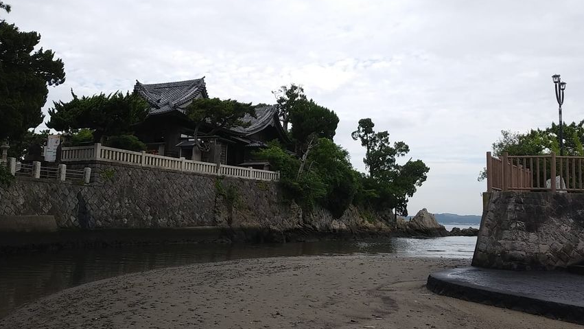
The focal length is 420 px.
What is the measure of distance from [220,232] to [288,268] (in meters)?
14.5

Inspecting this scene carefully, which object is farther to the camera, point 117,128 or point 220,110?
point 220,110

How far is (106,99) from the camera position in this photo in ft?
66.8

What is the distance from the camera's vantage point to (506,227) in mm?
9862

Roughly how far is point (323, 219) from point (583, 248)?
2674cm

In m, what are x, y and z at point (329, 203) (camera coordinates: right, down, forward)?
(3.23, 3.42, 37.06)

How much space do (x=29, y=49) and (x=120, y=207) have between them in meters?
8.15

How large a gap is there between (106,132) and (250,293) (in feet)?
55.0

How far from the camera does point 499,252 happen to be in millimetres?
9847

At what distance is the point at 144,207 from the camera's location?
21988mm

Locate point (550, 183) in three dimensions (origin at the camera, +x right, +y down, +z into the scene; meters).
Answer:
(6.81, 0.49, 11.20)

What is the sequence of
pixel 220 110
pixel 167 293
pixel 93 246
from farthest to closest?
pixel 220 110
pixel 93 246
pixel 167 293

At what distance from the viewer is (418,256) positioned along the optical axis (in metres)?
18.2

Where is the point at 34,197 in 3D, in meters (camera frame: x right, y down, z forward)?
(-10.51, 1.34, 17.33)

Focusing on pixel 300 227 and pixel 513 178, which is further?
pixel 300 227

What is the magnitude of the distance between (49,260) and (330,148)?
78.2 feet

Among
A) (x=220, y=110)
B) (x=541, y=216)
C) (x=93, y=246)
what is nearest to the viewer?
(x=541, y=216)

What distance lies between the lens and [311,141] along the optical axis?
35.0 metres

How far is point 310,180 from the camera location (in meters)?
32.7

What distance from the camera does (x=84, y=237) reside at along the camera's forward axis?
1829 centimetres

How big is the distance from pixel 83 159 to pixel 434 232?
4085 centimetres

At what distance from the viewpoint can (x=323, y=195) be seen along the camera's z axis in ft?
111

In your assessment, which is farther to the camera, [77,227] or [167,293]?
[77,227]
